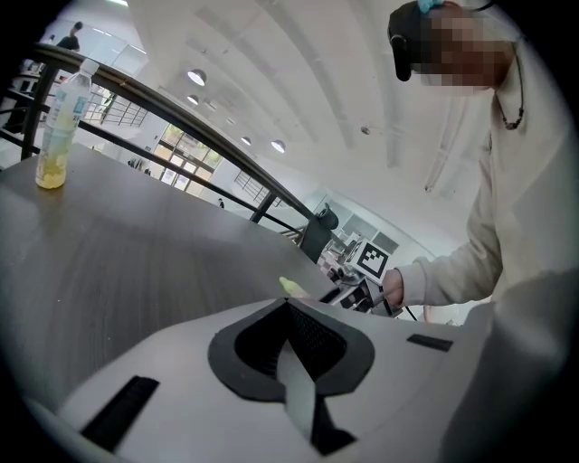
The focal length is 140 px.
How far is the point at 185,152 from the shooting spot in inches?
209.40

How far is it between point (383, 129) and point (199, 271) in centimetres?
391.7

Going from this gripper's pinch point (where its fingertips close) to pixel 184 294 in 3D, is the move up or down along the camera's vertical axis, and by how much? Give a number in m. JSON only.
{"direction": "down", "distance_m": 0.043}

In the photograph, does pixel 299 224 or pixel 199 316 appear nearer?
pixel 199 316

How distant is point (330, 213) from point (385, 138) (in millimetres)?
3060

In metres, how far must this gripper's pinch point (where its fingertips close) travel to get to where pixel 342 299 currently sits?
0.147

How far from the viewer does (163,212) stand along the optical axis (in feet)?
0.889

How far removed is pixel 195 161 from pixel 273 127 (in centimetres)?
435.7

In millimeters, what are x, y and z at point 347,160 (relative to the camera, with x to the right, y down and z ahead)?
(1991, -2243, 3921)

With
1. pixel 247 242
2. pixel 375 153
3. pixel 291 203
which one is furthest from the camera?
pixel 375 153

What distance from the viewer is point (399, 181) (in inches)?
114.50

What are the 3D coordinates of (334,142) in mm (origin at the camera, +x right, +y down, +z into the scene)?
(1604, -2928, 3973)

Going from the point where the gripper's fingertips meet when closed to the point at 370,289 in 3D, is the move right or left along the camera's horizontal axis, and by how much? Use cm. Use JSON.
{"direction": "right", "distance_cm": 13.3}

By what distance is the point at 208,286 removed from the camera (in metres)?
0.209

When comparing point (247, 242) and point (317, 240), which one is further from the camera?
point (317, 240)

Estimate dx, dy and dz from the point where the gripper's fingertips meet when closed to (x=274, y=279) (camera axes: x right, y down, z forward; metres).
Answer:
(-0.042, 0.093, 0.268)

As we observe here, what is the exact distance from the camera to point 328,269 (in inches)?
54.15

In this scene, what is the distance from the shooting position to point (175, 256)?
0.206 m

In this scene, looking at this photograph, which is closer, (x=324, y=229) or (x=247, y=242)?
(x=247, y=242)

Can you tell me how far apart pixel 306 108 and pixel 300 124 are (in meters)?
0.860

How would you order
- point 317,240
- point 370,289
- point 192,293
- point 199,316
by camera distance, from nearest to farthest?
1. point 199,316
2. point 192,293
3. point 370,289
4. point 317,240

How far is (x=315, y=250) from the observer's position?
123.3 centimetres

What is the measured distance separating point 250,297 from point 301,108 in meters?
4.941

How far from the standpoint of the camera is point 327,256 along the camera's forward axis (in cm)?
159.9

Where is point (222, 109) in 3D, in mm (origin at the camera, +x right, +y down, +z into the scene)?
(-2853, -5319, 4527)

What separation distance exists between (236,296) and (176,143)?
7.963m

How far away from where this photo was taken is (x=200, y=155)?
232.33 inches
